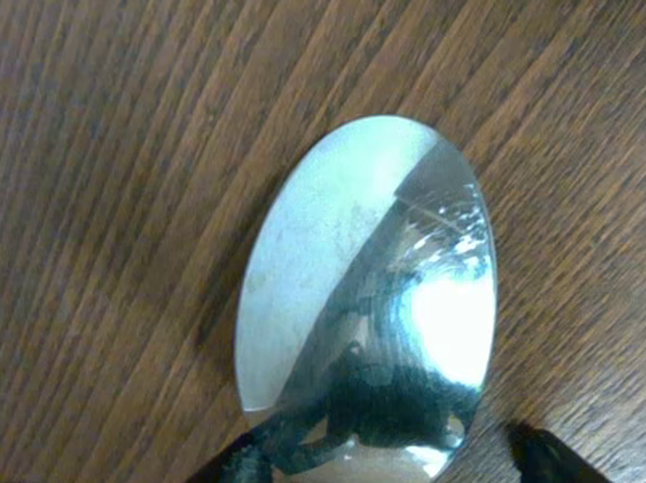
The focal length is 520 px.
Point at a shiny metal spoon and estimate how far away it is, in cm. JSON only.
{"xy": [368, 304], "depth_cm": 8.5}
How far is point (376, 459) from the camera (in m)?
0.09
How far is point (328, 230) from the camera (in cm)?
8.5
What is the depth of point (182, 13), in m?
0.09
